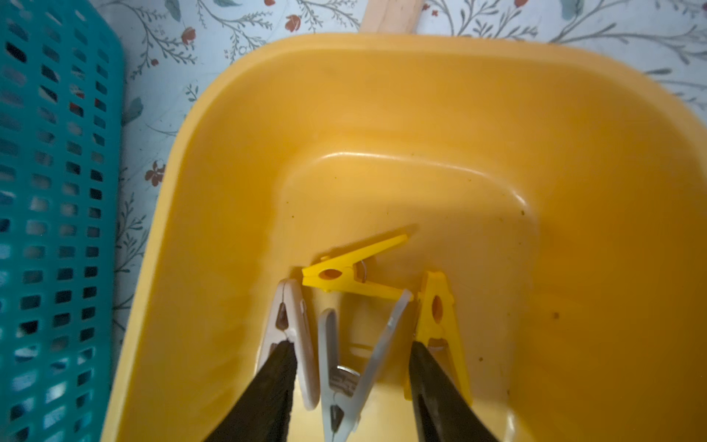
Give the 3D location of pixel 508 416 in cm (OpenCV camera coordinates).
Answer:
(7.5, 8.9, 11.8)

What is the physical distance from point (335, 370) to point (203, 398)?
0.196 feet

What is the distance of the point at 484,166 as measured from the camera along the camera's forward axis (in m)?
0.127

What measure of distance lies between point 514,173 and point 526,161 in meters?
0.011

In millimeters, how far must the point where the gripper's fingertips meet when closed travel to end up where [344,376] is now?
38

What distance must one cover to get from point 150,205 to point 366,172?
0.146m

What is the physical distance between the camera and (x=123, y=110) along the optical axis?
0.177m

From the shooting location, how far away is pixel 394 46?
0.260ft

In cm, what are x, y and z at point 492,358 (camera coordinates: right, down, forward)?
(7.1, 6.6, 12.3)

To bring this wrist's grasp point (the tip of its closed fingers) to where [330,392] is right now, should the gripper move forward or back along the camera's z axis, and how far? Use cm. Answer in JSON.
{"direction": "forward", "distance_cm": 2.2}

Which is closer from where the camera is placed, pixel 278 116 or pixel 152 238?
pixel 152 238

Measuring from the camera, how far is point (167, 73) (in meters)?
0.175

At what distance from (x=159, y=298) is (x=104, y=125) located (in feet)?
0.460

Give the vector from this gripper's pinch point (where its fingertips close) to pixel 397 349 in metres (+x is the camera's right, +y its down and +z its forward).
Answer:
(0.024, 0.015, 0.035)

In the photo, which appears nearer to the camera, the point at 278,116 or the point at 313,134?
the point at 278,116

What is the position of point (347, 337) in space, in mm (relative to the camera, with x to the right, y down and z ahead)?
(-2, 61, 134)

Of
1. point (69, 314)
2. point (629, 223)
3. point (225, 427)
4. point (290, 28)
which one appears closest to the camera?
point (225, 427)

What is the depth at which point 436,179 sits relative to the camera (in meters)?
0.134

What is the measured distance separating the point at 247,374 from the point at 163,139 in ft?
0.499

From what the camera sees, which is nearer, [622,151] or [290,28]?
[622,151]

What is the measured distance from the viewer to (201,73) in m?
0.170

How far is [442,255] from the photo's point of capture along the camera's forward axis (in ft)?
0.427

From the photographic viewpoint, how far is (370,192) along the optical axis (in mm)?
138

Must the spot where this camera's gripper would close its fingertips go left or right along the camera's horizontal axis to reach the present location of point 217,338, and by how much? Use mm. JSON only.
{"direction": "left", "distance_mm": 62}

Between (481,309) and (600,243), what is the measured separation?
0.055 m

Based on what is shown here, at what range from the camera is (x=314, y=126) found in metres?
0.123

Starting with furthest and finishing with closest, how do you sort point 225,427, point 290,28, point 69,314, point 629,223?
point 290,28 → point 69,314 → point 629,223 → point 225,427
